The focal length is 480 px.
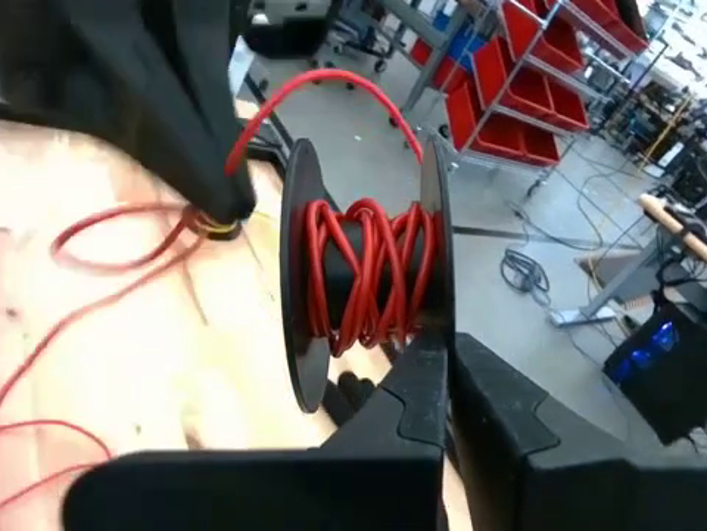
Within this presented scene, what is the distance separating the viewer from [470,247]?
8.573ft

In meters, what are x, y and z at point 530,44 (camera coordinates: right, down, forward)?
(1.019, -1.265, 2.643)

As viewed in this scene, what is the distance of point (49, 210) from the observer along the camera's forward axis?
477 millimetres

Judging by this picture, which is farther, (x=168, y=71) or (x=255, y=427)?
(x=255, y=427)

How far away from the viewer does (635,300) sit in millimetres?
2708

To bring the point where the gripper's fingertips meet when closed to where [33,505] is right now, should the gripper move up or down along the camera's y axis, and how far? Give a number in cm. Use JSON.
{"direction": "down", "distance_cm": 12.3}

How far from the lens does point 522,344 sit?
6.963 feet

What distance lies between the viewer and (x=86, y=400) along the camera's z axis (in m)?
0.359

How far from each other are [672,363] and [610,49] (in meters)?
2.152

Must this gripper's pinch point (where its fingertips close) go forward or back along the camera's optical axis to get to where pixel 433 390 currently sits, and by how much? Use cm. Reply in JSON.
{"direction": "back", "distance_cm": 3.4}

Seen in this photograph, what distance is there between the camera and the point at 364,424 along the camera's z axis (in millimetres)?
64

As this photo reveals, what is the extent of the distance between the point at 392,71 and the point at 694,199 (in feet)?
8.612

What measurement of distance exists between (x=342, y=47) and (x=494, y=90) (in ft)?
4.605

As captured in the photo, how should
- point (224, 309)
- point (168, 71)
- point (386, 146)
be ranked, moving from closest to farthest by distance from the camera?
point (168, 71)
point (224, 309)
point (386, 146)

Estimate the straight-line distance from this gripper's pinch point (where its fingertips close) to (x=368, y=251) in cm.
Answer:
3.0

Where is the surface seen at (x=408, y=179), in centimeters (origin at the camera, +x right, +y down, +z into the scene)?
(34.7, -53.2, 293.5)

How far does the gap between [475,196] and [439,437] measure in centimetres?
328.9

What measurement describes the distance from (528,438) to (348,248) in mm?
69

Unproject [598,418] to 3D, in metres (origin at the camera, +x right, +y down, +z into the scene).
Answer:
(1.054, 0.656, 1.942)

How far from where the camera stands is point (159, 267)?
1.586ft

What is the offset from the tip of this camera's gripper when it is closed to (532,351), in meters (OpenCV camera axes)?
(0.797, 0.375, 1.999)

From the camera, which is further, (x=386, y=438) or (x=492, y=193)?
(x=492, y=193)

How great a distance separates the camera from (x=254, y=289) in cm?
51.7

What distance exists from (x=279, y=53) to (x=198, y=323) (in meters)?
0.300

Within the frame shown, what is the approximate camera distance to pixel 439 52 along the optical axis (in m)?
3.225

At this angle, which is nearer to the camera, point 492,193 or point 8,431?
point 8,431

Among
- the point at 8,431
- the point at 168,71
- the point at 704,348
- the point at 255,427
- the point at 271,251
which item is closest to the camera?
the point at 168,71
